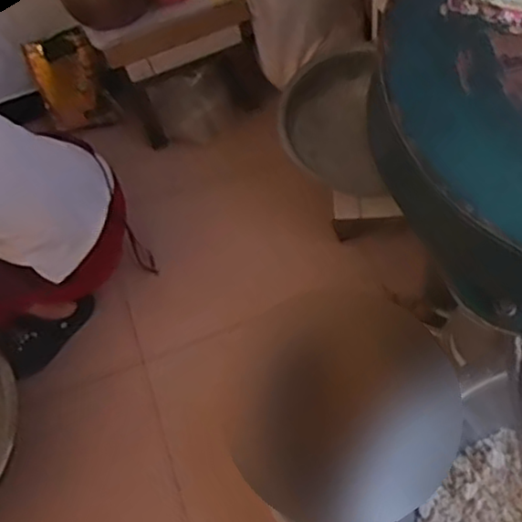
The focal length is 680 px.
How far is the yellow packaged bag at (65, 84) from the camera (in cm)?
180.2
